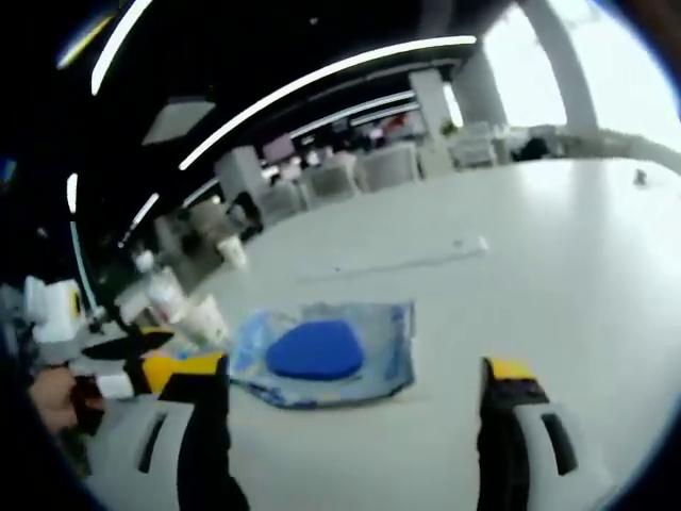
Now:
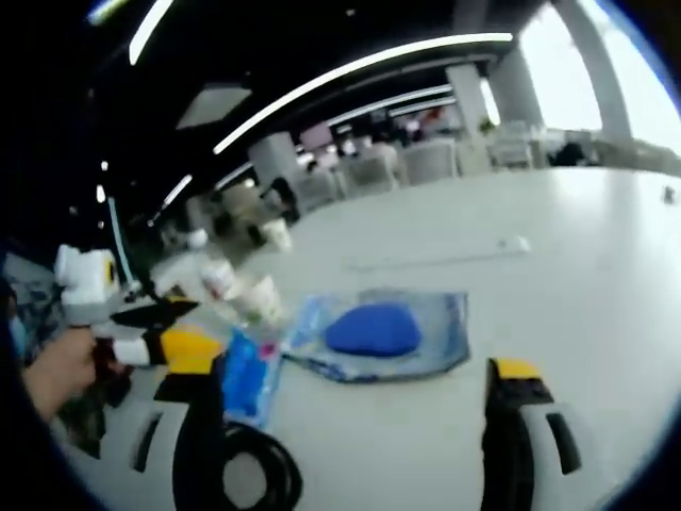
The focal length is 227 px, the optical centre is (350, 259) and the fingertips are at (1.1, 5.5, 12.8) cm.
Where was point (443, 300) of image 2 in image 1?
[388, 313]
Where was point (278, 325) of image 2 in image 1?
[224, 346]
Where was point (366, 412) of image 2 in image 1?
[307, 441]
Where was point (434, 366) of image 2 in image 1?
[377, 391]
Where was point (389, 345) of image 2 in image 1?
[331, 367]
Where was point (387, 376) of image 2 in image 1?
[328, 401]
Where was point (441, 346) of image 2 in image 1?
[383, 367]
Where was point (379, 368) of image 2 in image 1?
[319, 393]
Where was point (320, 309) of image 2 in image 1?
[264, 326]
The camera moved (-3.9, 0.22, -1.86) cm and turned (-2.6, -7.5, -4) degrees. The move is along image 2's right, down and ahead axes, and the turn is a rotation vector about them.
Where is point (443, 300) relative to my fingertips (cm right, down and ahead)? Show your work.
Match in image 1: (388, 313)
Lens distortion: too large to triangulate
Depth ≈ 23.8 cm
Right of the camera ≈ 10.5 cm
Down from the camera ≈ 4.6 cm
Offset = (right, down, depth) − fingertips = (10.5, 4.6, 23.8) − (1.1, 5.5, 12.8) = (9.4, -0.9, 11.0) cm
Between the fingers? no
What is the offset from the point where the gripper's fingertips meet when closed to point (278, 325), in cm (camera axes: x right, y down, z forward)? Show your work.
Match in image 1: (224, 346)
Lens distortion: too large to triangulate
Depth ≈ 31.1 cm
Right of the camera ≈ -10.6 cm
Down from the camera ≈ 9.6 cm
Offset = (right, down, depth) − fingertips = (-10.6, 9.6, 31.1) − (1.1, 5.5, 12.8) = (-11.7, 4.1, 18.3) cm
Between the fingers? no
